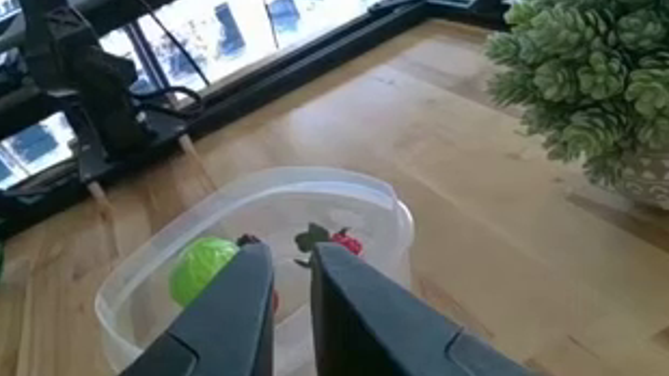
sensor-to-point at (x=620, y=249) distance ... 14.9 inches.
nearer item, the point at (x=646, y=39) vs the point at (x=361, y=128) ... The point at (x=646, y=39).
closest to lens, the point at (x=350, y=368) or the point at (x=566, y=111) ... The point at (x=350, y=368).
